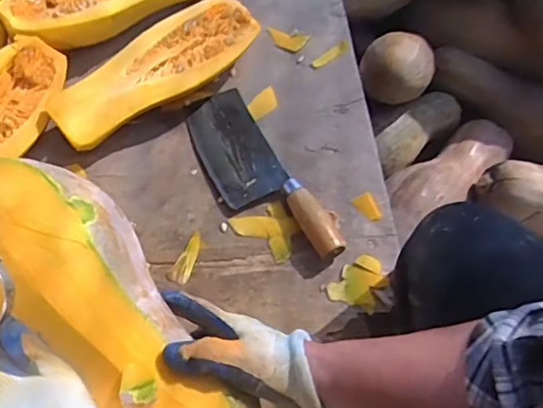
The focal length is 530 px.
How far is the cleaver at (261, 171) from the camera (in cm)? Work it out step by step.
Endpoints: (208, 97), (329, 259)
Real span ≈ 24.0 cm
Span in the image = √((329 − 208)² + (259 − 97)²) = 202 px
Distance = focal length × real span ÷ span in the image = 530 × 24.0 ÷ 202 = 63.0 cm
